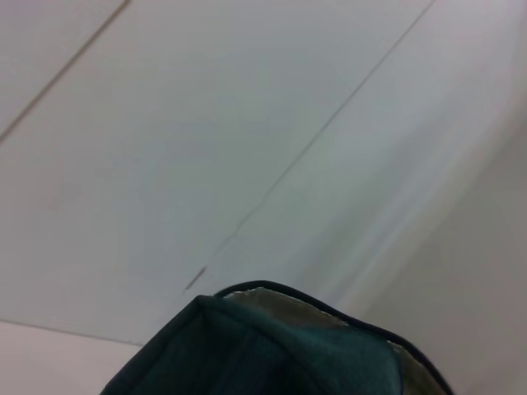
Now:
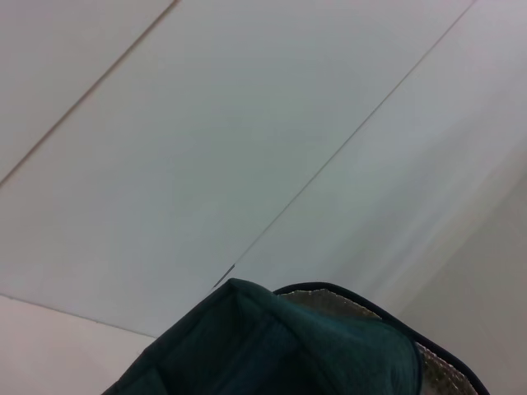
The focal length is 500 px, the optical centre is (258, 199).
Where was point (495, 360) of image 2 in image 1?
[470, 343]
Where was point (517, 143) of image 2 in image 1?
[489, 130]
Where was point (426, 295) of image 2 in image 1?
[402, 281]
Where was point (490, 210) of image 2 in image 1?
[463, 195]
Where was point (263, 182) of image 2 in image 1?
[236, 181]
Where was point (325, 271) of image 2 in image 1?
[302, 265]
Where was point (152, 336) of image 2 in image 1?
[125, 342]
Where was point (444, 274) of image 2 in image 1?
[419, 260]
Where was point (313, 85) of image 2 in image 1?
[284, 80]
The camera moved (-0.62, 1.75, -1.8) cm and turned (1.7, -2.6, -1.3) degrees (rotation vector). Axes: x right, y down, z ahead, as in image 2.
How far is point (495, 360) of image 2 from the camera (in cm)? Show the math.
Same point in image 1: (470, 343)
Lens distortion: small
Corrected for the turn = (470, 343) rotated by (-1.7, 2.6, 1.3) degrees = (496, 368)
Shift in y = 368 - 360 = 8 px, too small to triangulate
Depth: about 140.8 cm
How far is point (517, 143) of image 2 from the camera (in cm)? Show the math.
Same point in image 1: (489, 130)
Lens distortion: small
Corrected for the turn = (489, 130) rotated by (-1.7, 2.6, 1.3) degrees = (518, 149)
Shift in y = 149 - 143 = 6 px, too small to triangulate
Depth: about 124.3 cm
